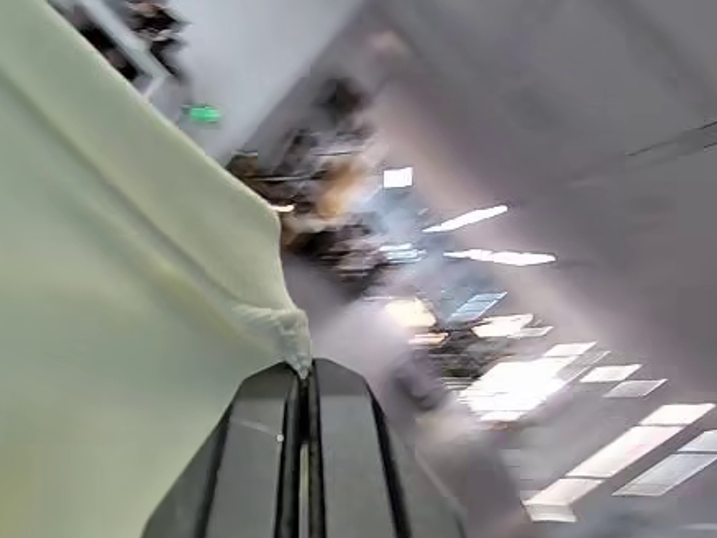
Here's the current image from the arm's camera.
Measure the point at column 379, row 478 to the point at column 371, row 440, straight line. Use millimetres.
about 6 mm
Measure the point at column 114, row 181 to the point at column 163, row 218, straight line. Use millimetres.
about 12 mm
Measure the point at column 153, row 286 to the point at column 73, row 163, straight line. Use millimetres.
about 29 mm
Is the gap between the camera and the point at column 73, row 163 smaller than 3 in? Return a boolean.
false
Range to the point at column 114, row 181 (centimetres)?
about 9.9 cm
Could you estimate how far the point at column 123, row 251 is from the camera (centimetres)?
about 10.3 cm
